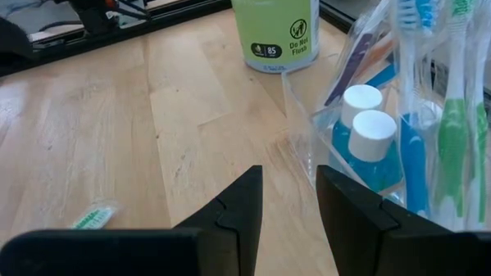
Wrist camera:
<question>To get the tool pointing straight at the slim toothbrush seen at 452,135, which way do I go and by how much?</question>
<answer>7.8 cm right; 1.0 cm up</answer>
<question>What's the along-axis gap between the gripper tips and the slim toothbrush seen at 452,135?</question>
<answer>1.9 cm</answer>
